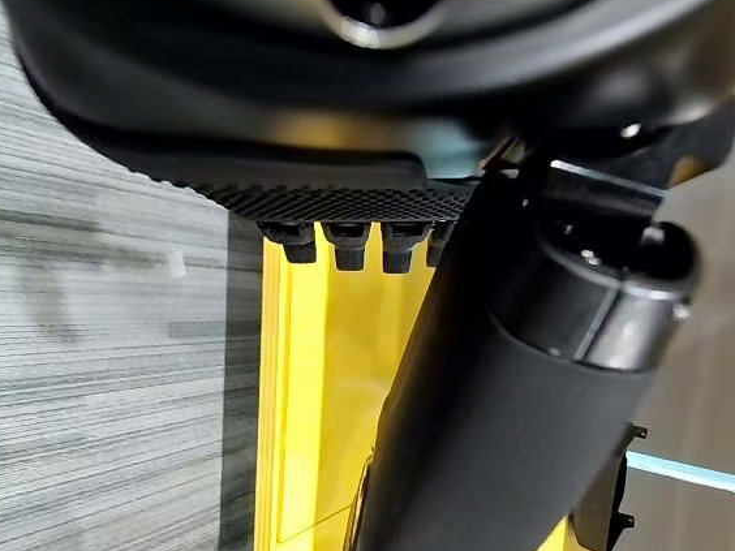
Q1. Who's farther from the camera here, the spot at <7, 162> or the spot at <189, 288>?
A1. the spot at <189, 288>

Q2. Which is farther out, the spot at <22, 127> or the spot at <244, 447>?
A2. the spot at <244, 447>

Q3. What distance separates the spot at <201, 386> from the camera in metres?
A3. 0.691 m

Q4. I'd like to know which is nearer the camera: the spot at <375, 546> or the spot at <239, 537>.
A4. the spot at <375, 546>

